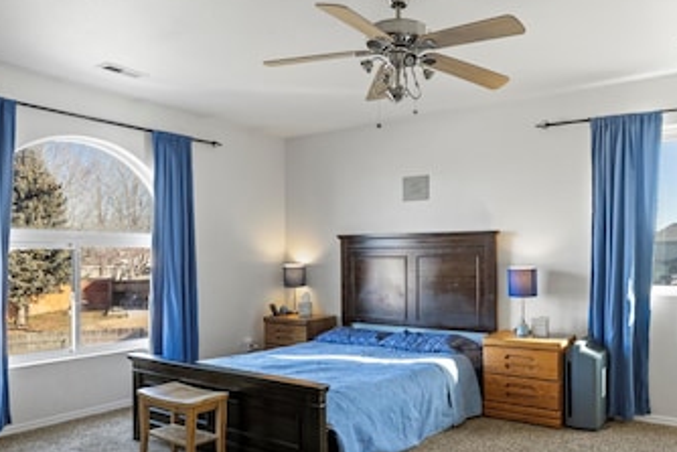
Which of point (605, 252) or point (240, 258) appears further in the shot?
point (240, 258)

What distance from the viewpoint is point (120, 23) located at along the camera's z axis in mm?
3843

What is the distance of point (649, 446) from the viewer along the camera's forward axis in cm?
392

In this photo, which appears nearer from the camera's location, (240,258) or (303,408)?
(303,408)

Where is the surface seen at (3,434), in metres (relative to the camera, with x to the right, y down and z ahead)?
(-2.39, 1.51, 4.57)

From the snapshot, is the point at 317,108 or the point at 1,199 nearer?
the point at 1,199

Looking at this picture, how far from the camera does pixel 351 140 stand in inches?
256

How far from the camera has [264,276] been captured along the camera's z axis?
6735 millimetres

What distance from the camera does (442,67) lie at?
124 inches

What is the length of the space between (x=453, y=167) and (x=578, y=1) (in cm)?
249

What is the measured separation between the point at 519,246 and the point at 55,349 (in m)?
3.92

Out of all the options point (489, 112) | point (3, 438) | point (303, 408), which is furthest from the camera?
point (489, 112)

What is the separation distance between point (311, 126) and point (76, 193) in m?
2.32

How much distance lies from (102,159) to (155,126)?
21.5 inches

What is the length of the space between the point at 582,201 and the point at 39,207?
4.32 meters

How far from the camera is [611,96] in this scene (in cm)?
486

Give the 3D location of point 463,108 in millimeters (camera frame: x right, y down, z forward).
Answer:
(1154, -1061, 5658)

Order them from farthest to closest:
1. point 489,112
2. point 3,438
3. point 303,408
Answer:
point 489,112 > point 3,438 > point 303,408

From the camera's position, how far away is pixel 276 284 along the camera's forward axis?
687 centimetres

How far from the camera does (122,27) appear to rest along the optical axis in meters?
3.90

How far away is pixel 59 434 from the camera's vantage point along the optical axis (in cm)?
460

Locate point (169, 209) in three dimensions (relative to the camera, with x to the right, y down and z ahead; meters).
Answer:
(-1.47, -0.13, 5.66)

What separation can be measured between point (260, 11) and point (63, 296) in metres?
2.98
